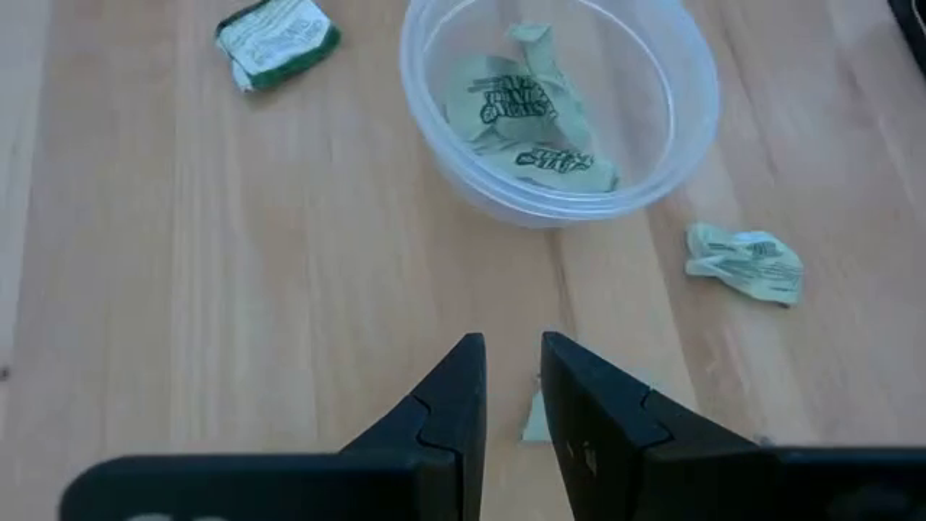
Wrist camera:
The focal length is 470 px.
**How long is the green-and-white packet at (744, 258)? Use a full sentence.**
The overall length of the green-and-white packet at (744, 258) works out to 0.046 m.

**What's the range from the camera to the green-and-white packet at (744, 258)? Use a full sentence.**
The estimated depth of the green-and-white packet at (744, 258) from the camera is 0.189 m.

